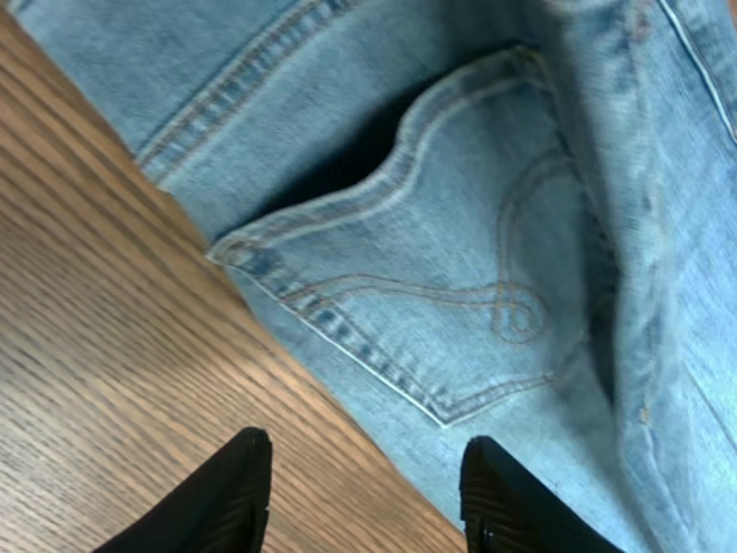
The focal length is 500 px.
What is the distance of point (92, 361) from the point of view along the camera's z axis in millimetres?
184

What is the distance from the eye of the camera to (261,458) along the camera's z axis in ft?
0.303

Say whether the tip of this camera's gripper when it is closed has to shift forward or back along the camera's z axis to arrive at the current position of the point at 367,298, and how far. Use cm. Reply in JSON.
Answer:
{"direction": "forward", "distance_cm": 10.1}

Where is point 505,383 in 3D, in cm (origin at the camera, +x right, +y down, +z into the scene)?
(6.2, 4.8, 22.5)

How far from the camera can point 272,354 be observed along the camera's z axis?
0.203 m

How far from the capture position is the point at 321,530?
225 mm

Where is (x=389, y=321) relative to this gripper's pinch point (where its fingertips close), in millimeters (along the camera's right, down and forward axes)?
(9, -16, 105)

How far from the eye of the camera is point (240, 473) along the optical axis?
0.243 ft

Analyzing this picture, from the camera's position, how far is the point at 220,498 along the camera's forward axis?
0.218 ft

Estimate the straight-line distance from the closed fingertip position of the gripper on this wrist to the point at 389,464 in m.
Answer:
0.144

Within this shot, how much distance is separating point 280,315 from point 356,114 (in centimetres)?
8.1

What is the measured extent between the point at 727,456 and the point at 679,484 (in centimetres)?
4.0

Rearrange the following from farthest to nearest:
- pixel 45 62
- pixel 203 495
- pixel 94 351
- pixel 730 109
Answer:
pixel 730 109
pixel 94 351
pixel 45 62
pixel 203 495

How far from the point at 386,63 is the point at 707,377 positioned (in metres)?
0.229

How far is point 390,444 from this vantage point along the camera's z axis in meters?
0.224

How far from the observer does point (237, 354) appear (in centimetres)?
19.9

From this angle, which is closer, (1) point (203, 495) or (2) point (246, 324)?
(1) point (203, 495)

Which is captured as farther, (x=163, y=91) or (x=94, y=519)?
(x=94, y=519)

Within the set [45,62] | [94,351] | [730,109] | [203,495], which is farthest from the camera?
[730,109]

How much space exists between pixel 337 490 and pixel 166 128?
165 mm

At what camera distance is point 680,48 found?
21.3cm

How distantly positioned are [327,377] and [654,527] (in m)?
0.208

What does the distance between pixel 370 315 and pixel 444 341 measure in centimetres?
3.6

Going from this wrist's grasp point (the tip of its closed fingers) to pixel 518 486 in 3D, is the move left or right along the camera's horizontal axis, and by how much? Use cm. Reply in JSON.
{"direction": "right", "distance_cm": 2.2}

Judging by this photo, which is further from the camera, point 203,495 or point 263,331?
point 263,331

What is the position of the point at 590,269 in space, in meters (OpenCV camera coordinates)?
(0.100, -0.003, 0.224)

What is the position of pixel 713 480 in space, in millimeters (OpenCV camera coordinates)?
(195, 115, 278)
